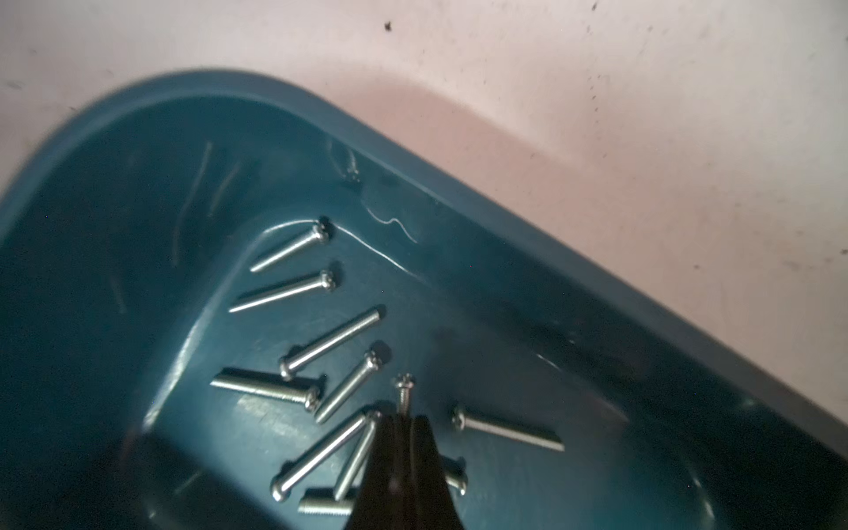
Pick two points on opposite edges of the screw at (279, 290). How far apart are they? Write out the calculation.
Physical span ≈ 4.1 cm
Edge pixels: (237, 300), (333, 279)
Apparent span = √((333 - 237)² + (300 - 279)²) = 98 px
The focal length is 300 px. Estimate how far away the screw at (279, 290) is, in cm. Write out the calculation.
Depth = focal length · physical span / apparent span = 300 · 4.1 / 98 = 12.6 cm
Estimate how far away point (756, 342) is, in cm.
12.3
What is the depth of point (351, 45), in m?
0.130
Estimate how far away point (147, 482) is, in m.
0.119
